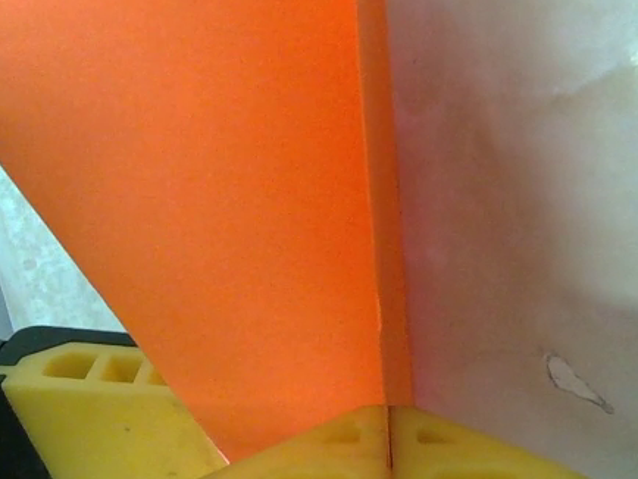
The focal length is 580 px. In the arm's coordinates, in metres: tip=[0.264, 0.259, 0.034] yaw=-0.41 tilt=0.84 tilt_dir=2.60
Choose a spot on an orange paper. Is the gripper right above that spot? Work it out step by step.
Orange paper: pixel (240, 85)
Where the gripper would land: (481, 375)
Error right in the image: about -0.038 m
Error up in the image: about 0.052 m
Image right, in the arm's axes = (cos(yaw), sin(yaw)) = (cos(-0.41), sin(-0.41)) = (0.917, -0.399)
Image up, in the arm's axes = (-sin(yaw), cos(yaw)) = (0.399, 0.917)
Move = error right * image right + error up * image up = -0.038 * (0.917, -0.399) + 0.052 * (0.399, 0.917) = (-0.014, 0.063) m
New position = tip + move = (0.264, 0.259) + (-0.014, 0.063) = (0.250, 0.322) m
Distance to move = sqrt((-0.014)^2 + 0.063^2) = 0.065 m
Lined up (within 0.02 m)? 0.065 >= 0.02, so no
